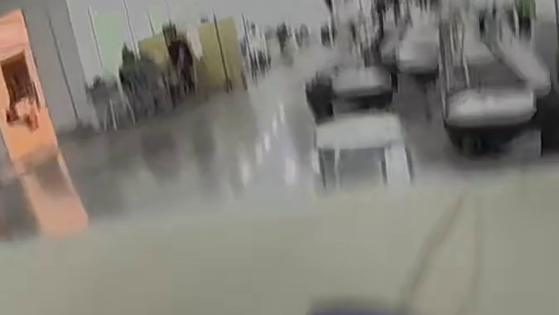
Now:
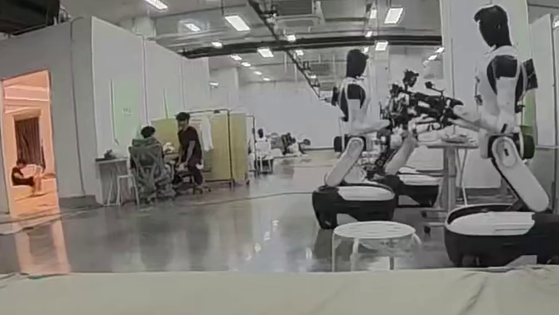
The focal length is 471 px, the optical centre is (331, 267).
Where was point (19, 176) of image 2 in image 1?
[14, 116]
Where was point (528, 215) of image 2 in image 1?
[528, 98]
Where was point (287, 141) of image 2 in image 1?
[283, 32]
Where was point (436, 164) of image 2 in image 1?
[434, 41]
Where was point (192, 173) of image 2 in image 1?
[187, 83]
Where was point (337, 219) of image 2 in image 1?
[334, 113]
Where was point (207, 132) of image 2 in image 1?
[196, 41]
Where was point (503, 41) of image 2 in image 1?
out of view
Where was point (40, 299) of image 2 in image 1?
[13, 274]
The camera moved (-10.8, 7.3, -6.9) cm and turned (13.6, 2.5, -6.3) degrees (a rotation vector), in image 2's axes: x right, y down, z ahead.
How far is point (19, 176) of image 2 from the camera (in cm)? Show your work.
Match in image 1: (14, 116)
Lens distortion: too large to triangulate
Depth: about 697.5 cm
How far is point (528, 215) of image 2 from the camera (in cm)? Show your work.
Match in image 1: (528, 98)
Lens distortion: too large to triangulate
Depth: about 256.1 cm
